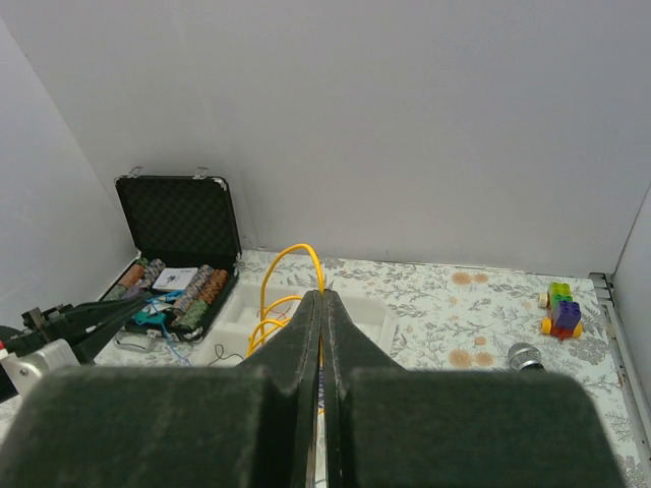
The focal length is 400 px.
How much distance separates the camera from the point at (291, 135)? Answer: 80.6 cm.
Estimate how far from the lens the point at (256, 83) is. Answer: 75.4 cm.
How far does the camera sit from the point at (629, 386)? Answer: 63.0 cm.
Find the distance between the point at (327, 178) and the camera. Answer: 84.8 cm.
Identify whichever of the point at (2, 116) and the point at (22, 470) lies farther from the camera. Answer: The point at (2, 116).
